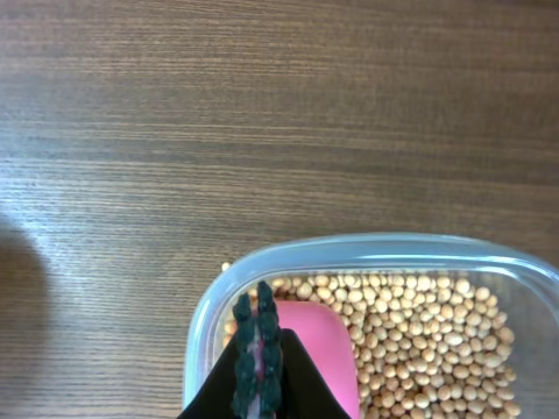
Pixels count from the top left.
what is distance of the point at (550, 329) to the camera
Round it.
6 inches.
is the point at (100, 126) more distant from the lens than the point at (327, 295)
Yes.
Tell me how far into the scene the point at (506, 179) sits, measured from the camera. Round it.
9 inches.
